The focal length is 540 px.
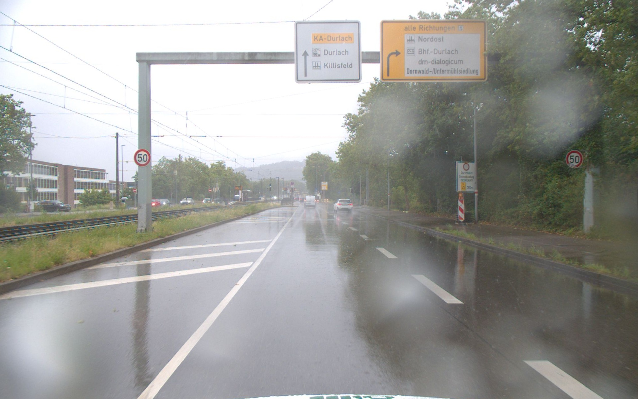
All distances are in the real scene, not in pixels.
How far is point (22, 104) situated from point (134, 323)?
4355 centimetres

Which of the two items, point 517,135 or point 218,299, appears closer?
point 218,299

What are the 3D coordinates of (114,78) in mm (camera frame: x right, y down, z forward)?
(-7041, -3763, 17968)

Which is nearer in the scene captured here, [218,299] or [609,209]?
[218,299]

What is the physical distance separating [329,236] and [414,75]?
238 inches

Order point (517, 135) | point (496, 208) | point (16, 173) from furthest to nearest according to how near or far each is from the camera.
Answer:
point (16, 173), point (496, 208), point (517, 135)

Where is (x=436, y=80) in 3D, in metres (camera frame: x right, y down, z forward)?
(3.83, -3.76, 18.33)

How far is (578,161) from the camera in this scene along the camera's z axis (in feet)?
61.6

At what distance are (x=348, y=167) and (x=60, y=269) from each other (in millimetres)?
10583

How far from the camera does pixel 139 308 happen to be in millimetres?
18562

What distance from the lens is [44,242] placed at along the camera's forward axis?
12.8 meters

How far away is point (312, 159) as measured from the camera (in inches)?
734

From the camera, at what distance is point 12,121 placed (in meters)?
51.0

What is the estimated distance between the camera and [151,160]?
18579 mm

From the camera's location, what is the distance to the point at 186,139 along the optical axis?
18.8 metres

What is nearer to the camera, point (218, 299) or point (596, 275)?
point (218, 299)

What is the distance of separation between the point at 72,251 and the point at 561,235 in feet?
52.0

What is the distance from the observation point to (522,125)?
2436 centimetres

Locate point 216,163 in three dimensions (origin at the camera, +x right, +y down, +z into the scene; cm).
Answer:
(-383, -111, 1914)

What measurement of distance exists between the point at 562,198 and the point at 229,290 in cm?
1670

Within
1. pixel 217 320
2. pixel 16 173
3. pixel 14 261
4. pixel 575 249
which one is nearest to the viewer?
pixel 217 320

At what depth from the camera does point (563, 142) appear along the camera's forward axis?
26.6m

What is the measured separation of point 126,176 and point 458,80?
38.7ft
